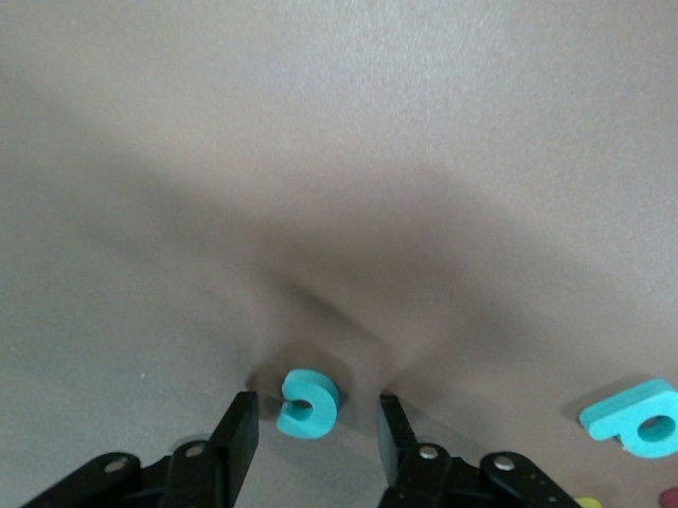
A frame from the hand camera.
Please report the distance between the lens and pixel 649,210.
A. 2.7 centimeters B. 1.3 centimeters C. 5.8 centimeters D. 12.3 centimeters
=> D.
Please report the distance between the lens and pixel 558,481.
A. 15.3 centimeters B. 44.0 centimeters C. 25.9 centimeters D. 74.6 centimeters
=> A.
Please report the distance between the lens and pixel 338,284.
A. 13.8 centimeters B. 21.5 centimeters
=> A.
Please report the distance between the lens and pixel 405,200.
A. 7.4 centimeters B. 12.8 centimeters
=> B.
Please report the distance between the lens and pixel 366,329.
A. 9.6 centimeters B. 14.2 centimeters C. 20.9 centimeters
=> B.
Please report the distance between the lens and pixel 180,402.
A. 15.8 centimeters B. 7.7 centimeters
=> A.
